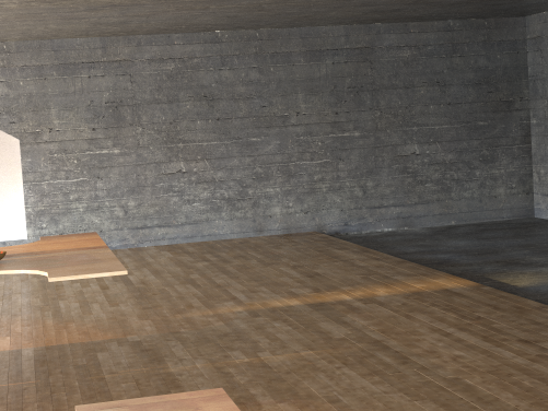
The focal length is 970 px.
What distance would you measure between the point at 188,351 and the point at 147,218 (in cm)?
557

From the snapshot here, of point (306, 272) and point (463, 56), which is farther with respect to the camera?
point (463, 56)

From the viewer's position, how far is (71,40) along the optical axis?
11.1 m

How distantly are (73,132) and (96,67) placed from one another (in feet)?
2.68

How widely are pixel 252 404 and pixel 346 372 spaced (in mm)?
734

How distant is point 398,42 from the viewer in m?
12.1

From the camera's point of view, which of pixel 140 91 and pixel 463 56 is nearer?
pixel 140 91

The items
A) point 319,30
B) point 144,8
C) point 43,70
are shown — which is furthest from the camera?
point 319,30

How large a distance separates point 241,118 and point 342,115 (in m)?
1.30

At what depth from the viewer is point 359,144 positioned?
39.7 ft

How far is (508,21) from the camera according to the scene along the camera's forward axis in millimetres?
12512

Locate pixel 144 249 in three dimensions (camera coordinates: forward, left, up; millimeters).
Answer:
(11215, 1509, -516)

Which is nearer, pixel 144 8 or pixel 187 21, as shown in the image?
pixel 144 8

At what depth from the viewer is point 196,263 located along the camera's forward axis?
9825mm

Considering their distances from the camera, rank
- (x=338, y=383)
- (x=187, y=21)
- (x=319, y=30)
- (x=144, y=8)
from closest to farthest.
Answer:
(x=338, y=383) < (x=144, y=8) < (x=187, y=21) < (x=319, y=30)

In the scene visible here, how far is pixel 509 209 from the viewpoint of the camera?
41.7 ft

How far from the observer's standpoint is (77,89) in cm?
1117

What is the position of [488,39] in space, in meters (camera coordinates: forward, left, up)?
(12.45, -2.72, 2.12)

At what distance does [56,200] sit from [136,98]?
152 centimetres

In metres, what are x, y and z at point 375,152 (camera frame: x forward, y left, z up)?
(12.17, -1.27, 0.67)

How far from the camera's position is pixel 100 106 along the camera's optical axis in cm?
1125

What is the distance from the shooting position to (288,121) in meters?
11.9

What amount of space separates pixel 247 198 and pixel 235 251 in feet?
4.48
